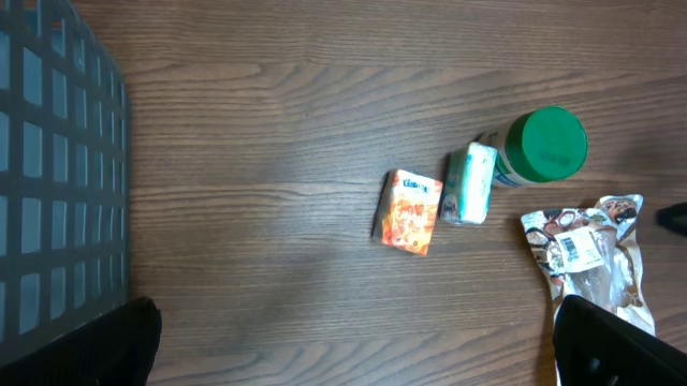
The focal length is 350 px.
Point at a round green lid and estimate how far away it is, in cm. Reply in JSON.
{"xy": [547, 145], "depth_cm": 30.1}
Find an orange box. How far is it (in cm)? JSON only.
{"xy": [411, 194], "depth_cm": 33.7}
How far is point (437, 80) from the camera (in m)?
0.381
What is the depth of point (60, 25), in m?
0.191
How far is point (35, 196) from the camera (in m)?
0.164
